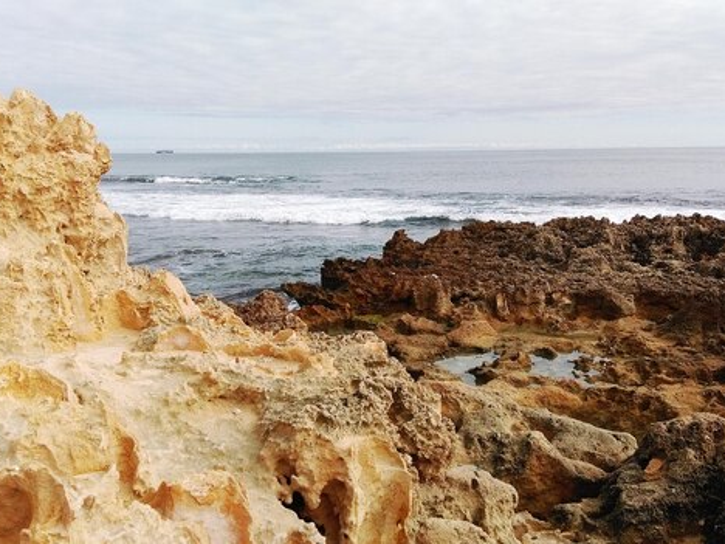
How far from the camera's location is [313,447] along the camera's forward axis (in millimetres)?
3709

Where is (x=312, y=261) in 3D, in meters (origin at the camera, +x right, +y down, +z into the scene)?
(-1.60, -0.34, 23.44)

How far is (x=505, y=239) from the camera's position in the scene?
58.6 ft

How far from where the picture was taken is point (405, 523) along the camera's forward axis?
3.89 m

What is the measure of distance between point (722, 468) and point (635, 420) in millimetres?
2651

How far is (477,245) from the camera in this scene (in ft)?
57.5

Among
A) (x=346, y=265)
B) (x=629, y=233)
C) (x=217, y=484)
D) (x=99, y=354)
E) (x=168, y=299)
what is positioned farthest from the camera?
(x=629, y=233)

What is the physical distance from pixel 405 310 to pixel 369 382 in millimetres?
9021

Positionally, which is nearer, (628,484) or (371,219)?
(628,484)

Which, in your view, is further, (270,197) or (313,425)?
(270,197)

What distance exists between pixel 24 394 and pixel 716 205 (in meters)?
42.9

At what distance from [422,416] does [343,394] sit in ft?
2.67

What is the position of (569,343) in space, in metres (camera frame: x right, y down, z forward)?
(3.18, 1.10, 11.38)

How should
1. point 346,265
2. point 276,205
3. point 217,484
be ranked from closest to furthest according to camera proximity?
point 217,484 → point 346,265 → point 276,205

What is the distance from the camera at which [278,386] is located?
418cm

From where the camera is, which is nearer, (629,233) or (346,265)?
(346,265)

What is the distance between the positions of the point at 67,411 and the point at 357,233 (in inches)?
1146

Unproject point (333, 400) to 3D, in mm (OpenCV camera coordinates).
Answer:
(-154, 691, 3969)

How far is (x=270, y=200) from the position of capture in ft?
154

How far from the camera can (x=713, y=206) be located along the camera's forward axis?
39.6 m

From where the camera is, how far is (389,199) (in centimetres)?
4884

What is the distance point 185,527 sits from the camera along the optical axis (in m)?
2.99

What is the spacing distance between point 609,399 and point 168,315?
5.26 meters
